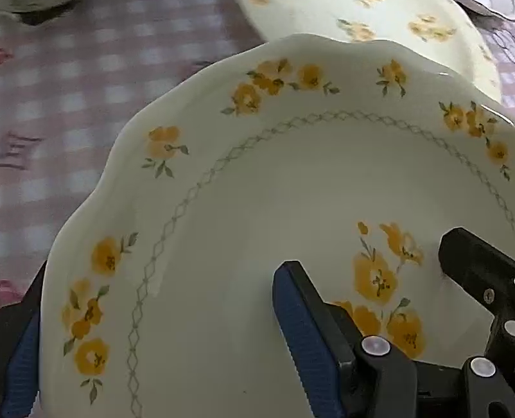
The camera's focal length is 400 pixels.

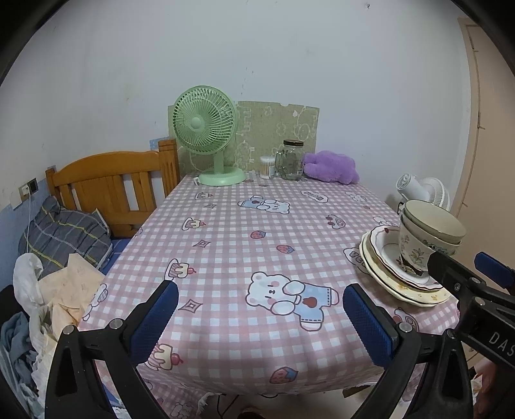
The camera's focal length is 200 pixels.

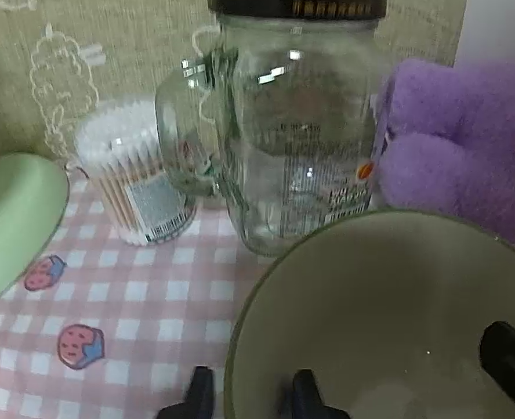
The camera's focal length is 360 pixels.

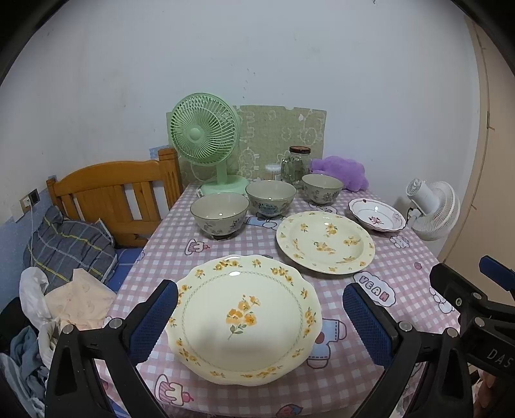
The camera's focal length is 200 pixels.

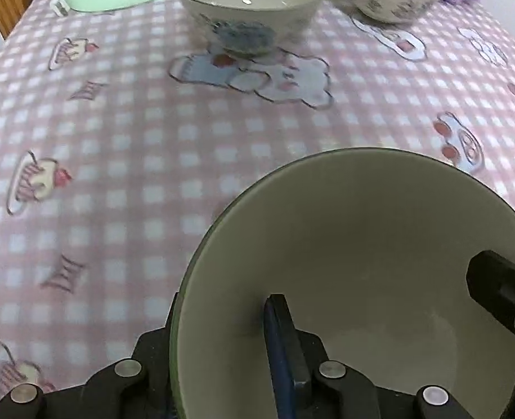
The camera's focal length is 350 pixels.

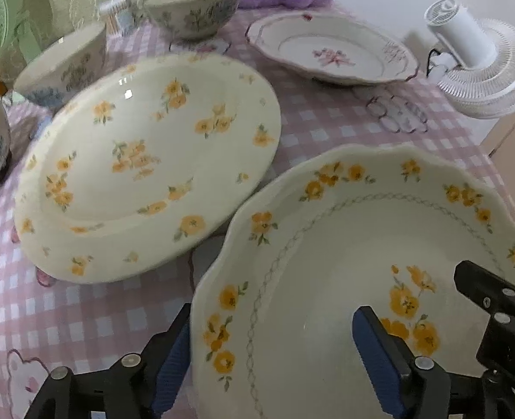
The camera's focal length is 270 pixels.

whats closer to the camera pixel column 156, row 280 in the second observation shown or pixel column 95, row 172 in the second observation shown pixel column 156, row 280 in the second observation shown
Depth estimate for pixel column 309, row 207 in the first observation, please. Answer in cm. 13.9 centimetres
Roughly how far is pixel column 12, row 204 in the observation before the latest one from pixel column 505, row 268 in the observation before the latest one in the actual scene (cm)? 27.8 centimetres
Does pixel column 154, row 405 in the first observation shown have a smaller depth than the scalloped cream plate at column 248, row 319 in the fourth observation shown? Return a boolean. true
